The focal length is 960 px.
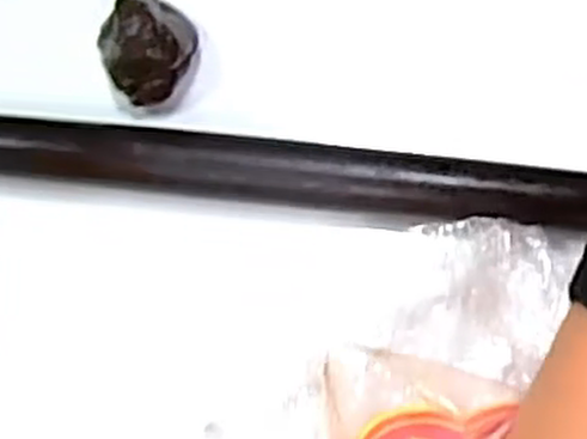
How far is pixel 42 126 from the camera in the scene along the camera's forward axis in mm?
398

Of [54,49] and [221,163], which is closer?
[221,163]

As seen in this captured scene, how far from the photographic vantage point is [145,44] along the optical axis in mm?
389

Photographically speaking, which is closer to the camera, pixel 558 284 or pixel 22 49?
pixel 558 284

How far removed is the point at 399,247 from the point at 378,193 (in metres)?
0.02

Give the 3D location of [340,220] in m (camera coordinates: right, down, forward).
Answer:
(0.019, 0.000, 0.392)

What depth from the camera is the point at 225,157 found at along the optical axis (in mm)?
386

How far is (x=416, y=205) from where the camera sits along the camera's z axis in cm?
38.1

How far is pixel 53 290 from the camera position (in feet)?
1.36

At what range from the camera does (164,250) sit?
0.41 metres

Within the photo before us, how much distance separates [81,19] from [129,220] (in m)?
0.10

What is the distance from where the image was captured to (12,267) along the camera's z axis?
416 millimetres

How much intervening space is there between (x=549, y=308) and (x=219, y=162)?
146mm

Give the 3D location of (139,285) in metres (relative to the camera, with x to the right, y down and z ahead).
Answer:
(-0.064, 0.027, 0.407)

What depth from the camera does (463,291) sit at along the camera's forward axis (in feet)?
1.24

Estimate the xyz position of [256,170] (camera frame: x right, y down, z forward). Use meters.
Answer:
(-0.015, -0.020, 0.385)

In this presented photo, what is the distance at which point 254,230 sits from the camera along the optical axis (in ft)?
1.30

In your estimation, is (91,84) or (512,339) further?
(91,84)

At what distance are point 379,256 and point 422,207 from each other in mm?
27

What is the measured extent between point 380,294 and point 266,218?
5.7 centimetres

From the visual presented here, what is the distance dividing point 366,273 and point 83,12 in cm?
17.3
